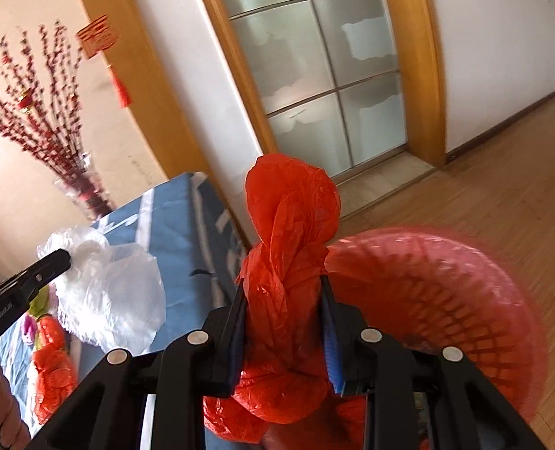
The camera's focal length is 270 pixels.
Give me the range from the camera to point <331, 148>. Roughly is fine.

146 cm.

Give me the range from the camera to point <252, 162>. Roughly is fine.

104 cm.

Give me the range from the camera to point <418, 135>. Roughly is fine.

144 cm.

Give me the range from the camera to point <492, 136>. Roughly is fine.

146 cm.

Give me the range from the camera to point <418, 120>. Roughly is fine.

137 cm.

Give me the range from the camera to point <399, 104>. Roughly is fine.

143 cm.

